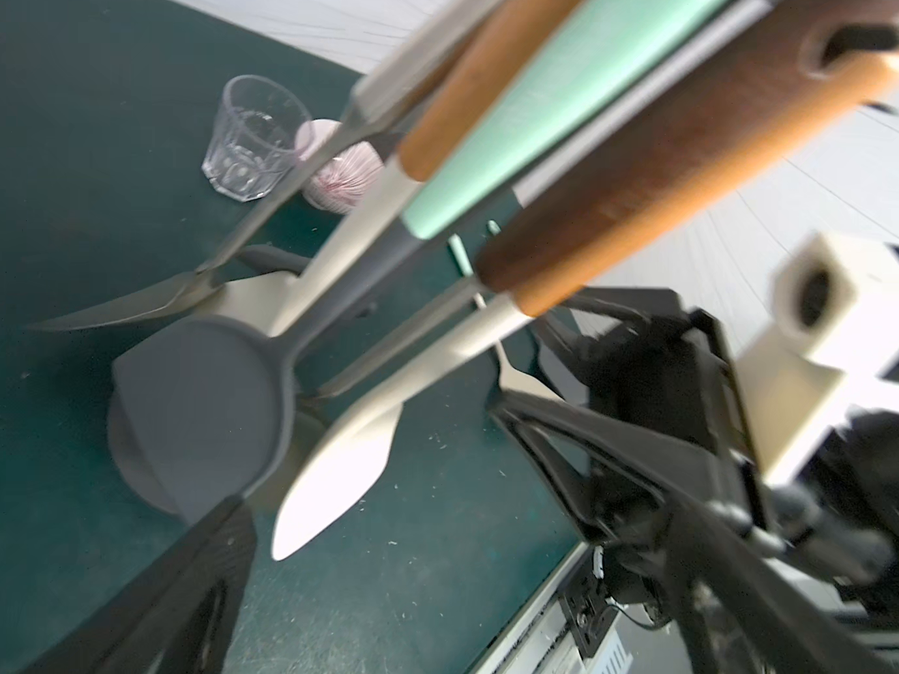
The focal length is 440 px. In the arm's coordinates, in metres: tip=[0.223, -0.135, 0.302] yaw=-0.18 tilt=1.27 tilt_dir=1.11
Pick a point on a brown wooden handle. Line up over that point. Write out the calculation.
Brown wooden handle: pixel (801, 66)
Where the gripper would land: (136, 616)
Error right in the image ≈ 0.009 m
Error up in the image ≈ 0.062 m
Image right, in the arm's axes = (cos(yaw), sin(yaw)) = (cos(-0.18), sin(-0.18)) = (0.984, -0.179)
Image up, in the arm's axes = (-sin(yaw), cos(yaw)) = (0.179, 0.984)
Move = error right × image right + error up × image up = 0.009 × (0.984, -0.179) + 0.062 × (0.179, 0.984) = (0.020, 0.059) m
New position = tip + move = (0.223, -0.135) + (0.020, 0.059) = (0.243, -0.076) m
Length of the move = √(0.020² + 0.059²) = 0.062 m
Lined up before the move (within 0.02 m)? 0.062 ≥ 0.02, so no
